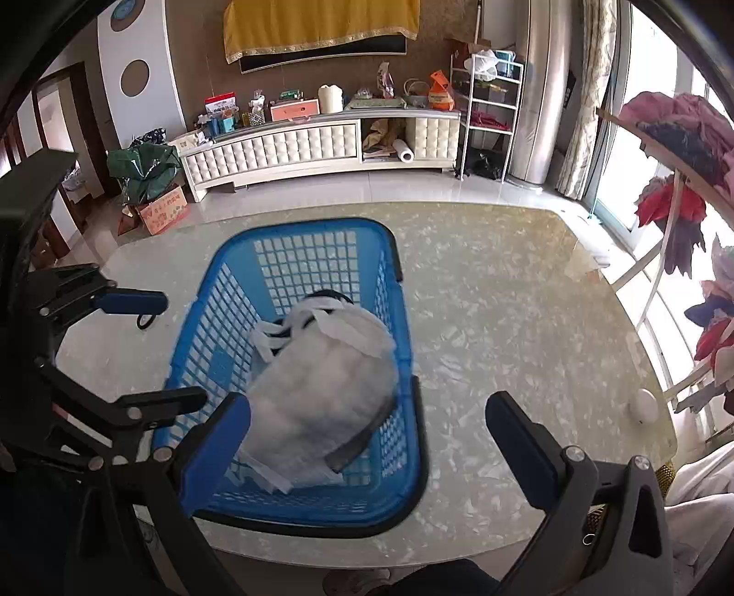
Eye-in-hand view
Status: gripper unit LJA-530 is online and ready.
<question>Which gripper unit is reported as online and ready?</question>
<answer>The gripper unit reported as online and ready is LJA-530.</answer>
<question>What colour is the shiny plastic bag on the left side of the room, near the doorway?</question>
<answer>The shiny plastic bag is dark green.</answer>
<question>Figure out the depth difference between the spot at 588,274 and the closer spot at 388,538
Use m.</question>
<answer>0.217 m</answer>
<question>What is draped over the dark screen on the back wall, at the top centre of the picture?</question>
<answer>A yellow cloth</answer>
<question>Guess how far the white tufted cabinet at 317,142 is from the lens. Use m.</question>
<answer>1.361 m</answer>
<question>Is the gap between the camera and the spot at 182,165 smaller than 2 m?</question>
<answer>yes</answer>
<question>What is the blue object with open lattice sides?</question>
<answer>A plastic basket</answer>
<question>distance camera the spot at 333,248
Use m.</question>
<answer>0.291 m</answer>
